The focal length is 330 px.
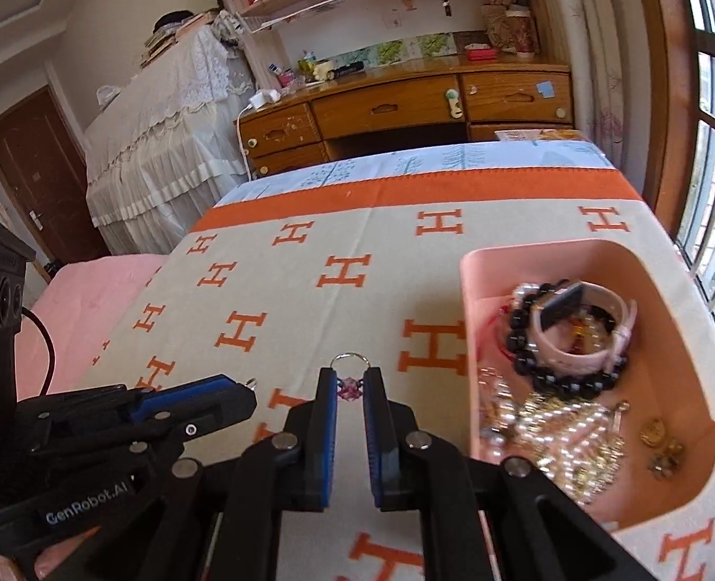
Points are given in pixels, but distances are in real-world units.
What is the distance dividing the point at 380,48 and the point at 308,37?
0.350 metres

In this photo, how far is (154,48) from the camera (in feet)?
3.441

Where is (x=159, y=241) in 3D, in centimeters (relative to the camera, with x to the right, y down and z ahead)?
(-109.9, -27.4, 154.9)

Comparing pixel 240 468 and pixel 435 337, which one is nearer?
pixel 240 468

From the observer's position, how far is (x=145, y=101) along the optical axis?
117.1cm

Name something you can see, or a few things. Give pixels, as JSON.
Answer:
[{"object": "pink stone", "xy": [350, 376]}, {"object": "pale pink watch strap", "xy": [608, 346]}, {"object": "pale pink open plastic box", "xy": [681, 354]}, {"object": "black bead bracelet", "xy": [576, 381]}]

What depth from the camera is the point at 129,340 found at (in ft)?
1.080

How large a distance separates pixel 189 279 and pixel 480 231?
35.1 cm

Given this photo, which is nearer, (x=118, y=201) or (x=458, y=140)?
(x=458, y=140)

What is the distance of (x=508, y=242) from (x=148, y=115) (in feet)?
5.550

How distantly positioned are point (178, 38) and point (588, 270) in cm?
170.9

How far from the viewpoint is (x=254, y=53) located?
108.0cm

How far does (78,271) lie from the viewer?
110.2 cm

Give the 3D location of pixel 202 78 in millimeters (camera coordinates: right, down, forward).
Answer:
(-641, -889, 1029)

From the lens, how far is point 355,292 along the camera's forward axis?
10.84 inches

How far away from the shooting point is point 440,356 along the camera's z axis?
20.6cm

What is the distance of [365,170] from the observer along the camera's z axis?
0.465m

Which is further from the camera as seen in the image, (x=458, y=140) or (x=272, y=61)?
(x=272, y=61)
